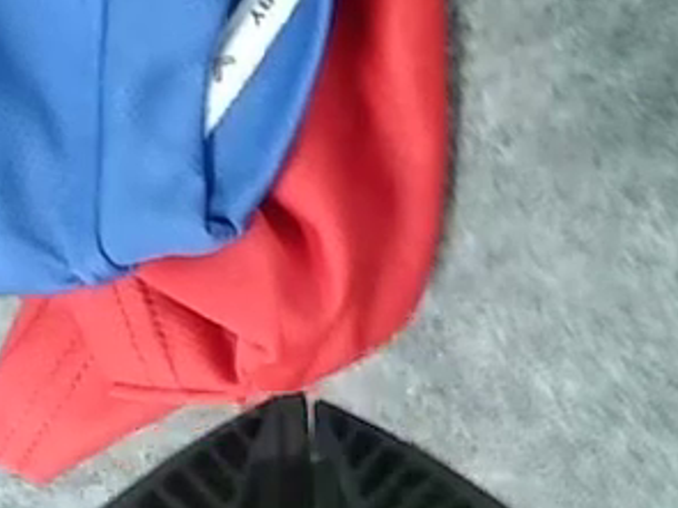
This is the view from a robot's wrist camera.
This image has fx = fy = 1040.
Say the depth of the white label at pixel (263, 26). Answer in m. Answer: 0.186 meters
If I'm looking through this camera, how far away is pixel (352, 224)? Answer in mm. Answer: 193 millimeters
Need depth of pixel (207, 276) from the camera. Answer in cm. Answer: 18.7 centimeters
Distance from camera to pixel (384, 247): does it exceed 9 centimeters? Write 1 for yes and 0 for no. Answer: 1
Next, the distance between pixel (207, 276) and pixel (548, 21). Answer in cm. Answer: 8.7 centimeters
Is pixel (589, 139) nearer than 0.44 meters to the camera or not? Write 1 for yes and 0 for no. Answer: 1
